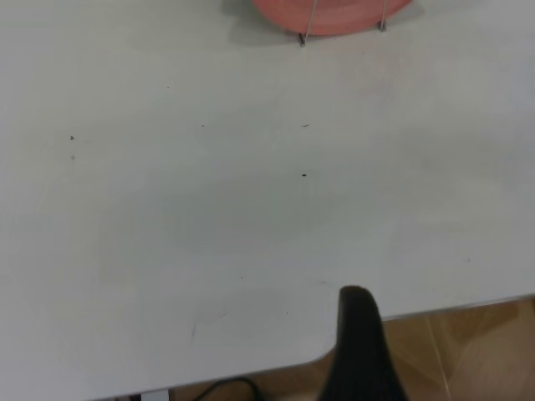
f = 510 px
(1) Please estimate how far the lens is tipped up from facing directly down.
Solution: around 23 degrees
